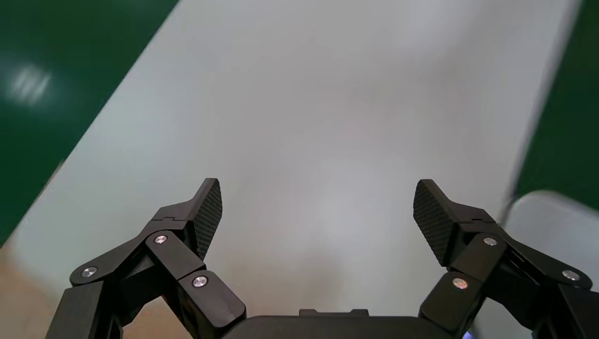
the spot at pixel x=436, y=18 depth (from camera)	42 centimetres.
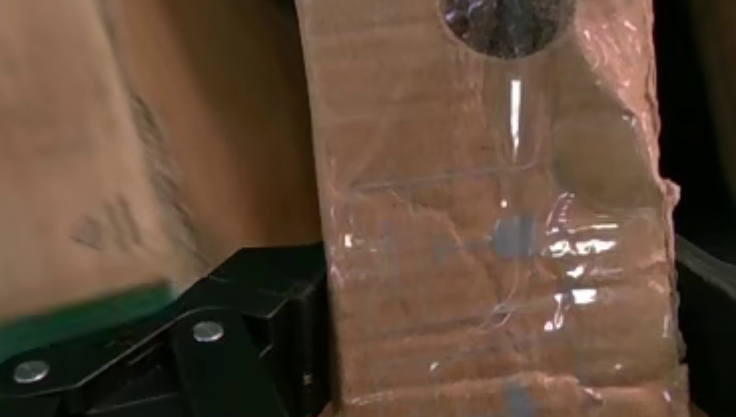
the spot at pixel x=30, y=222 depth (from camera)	134 centimetres.
